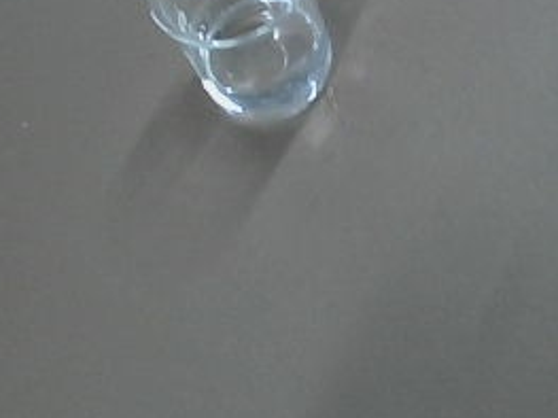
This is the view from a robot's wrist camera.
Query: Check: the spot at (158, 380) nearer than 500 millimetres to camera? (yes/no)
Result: yes
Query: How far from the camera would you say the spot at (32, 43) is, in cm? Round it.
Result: 36 centimetres
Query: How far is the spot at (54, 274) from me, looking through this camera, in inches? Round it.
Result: 13 inches
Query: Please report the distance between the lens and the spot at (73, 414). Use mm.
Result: 315 millimetres
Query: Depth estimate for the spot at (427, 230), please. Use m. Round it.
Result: 0.31 metres
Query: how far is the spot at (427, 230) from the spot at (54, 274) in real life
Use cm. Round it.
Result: 12 centimetres
